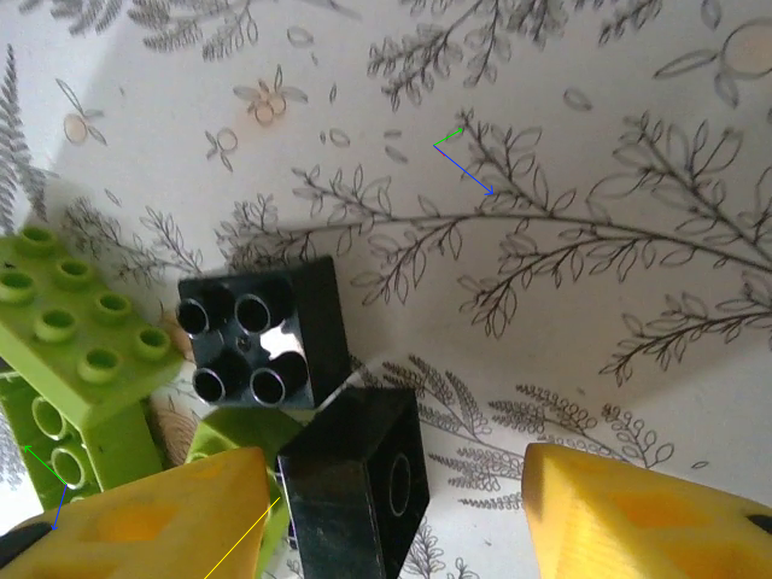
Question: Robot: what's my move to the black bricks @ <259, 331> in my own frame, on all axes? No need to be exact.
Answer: For the jaws to reach the black bricks @ <259, 331>, they need to travel 1 inch to the left, 1 inch up and 1 inch forward.

